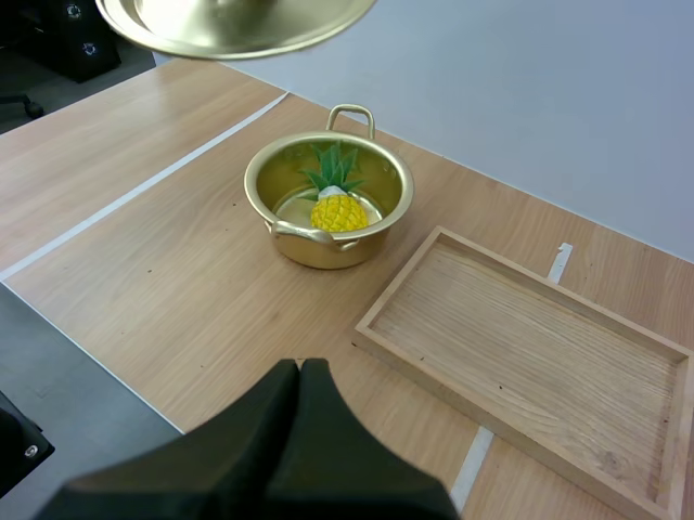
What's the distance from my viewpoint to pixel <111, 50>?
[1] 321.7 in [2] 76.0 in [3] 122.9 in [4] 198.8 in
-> [2]
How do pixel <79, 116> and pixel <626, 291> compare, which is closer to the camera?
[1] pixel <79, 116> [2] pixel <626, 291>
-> [2]
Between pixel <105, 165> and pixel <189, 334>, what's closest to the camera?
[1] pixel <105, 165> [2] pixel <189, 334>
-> [2]
